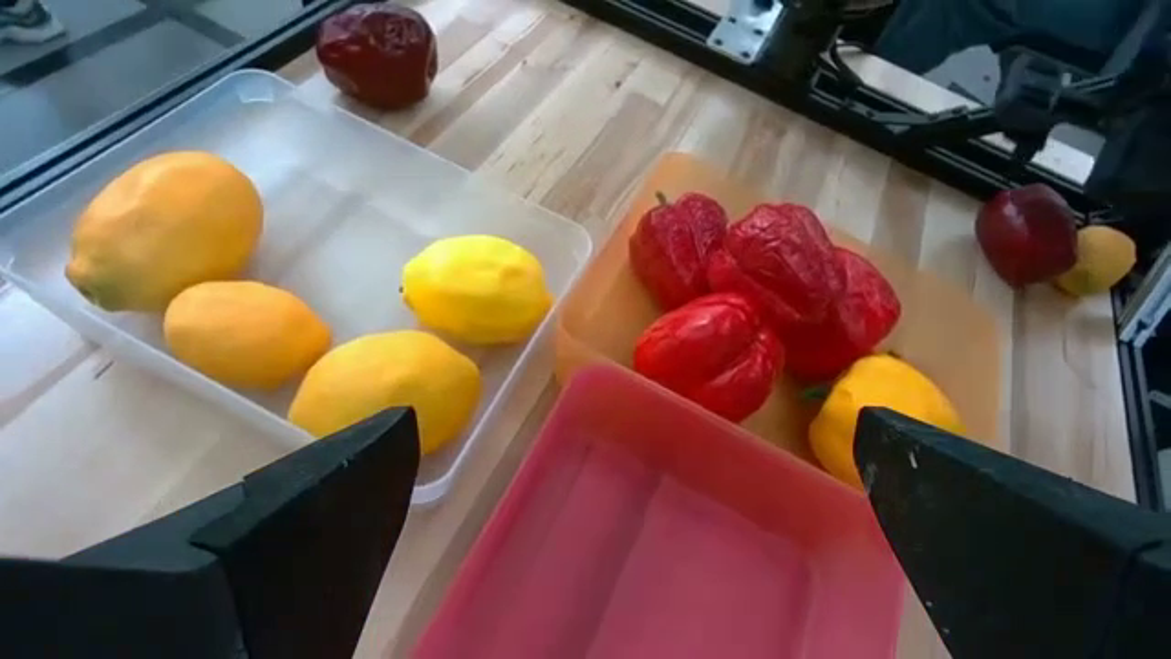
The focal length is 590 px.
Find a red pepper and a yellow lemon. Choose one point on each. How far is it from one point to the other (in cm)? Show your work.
Red pepper: pixel (709, 350), depth ≈ 32.0 cm
Yellow lemon: pixel (478, 295), depth ≈ 32.5 cm
Offset in the image plane ≈ 12.9 cm
Depth offset = 32.5 - 32.0 = 0.5 cm
Straight-line distance = sqrt(offset in the image plane^2 + depth offset^2) = sqrt(12.9^2 + 0.5^2) = 12.9 cm
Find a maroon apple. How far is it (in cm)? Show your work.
Position in the image: (1027, 229)
Edges: (1014, 188), (1039, 280)
Span in the image = sqrt((1039 - 1014)^2 + (280 - 188)^2) = 95 px
Actual span ≈ 8.2 cm
Distance from the camera = focal length * actual span / span in the image = 590 * 8.2 / 95 = 50.9 cm
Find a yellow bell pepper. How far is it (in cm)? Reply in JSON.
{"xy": [880, 383], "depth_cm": 34.2}
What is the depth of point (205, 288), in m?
0.296
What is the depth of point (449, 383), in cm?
29.0
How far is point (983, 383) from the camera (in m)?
0.447
